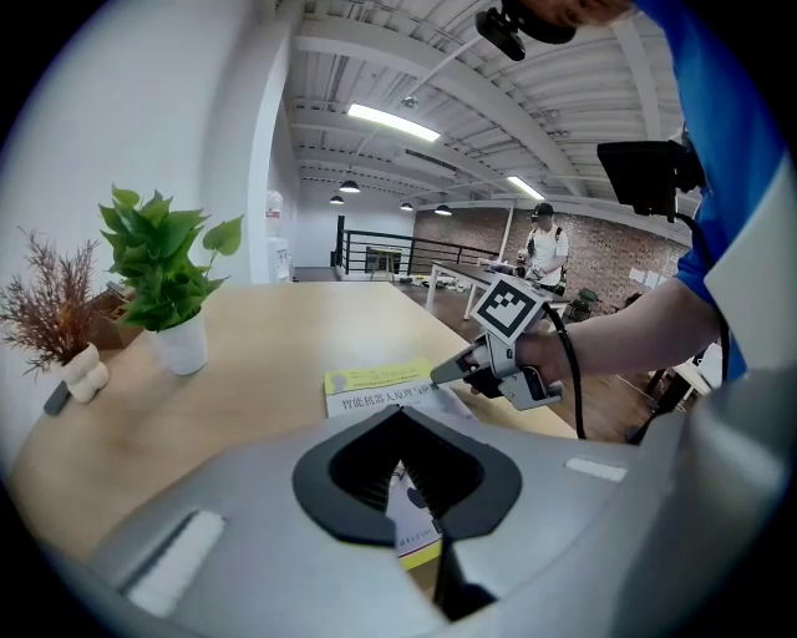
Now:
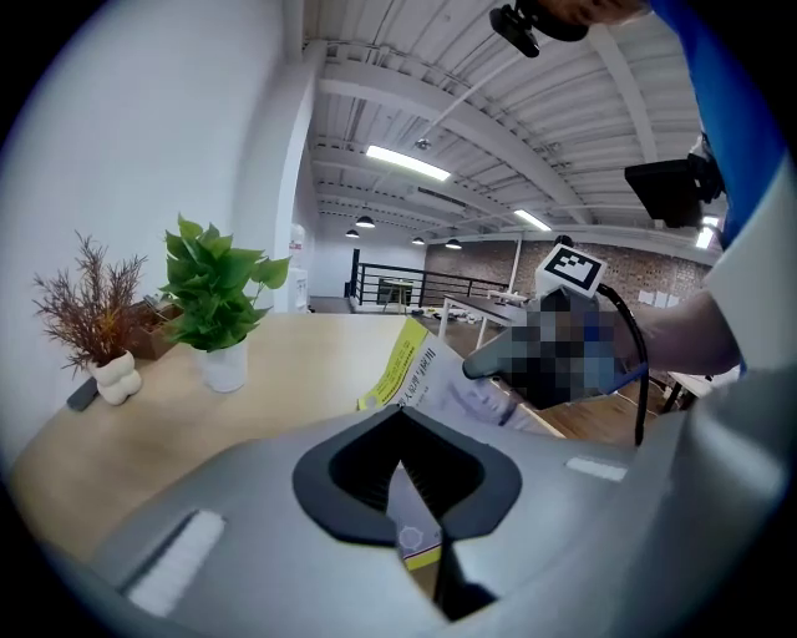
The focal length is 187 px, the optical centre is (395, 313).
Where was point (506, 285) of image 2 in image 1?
[496, 254]
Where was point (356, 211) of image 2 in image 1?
[340, 176]
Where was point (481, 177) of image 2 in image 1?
[473, 140]
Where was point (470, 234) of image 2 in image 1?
[460, 200]
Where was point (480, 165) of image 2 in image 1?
[472, 127]
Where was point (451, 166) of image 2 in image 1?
[441, 127]
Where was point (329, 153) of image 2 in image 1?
[308, 115]
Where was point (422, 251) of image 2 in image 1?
[411, 217]
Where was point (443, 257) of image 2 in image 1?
[433, 224]
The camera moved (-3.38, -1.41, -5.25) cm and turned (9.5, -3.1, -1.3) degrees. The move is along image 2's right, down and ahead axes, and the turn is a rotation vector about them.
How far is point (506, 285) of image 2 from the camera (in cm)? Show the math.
Same point in image 1: (496, 254)
Lens distortion: too large to triangulate
Estimated depth: about 479.1 cm
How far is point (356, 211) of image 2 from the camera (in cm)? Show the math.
Same point in image 1: (340, 176)
Lens distortion: too large to triangulate
Estimated depth: about 513.2 cm
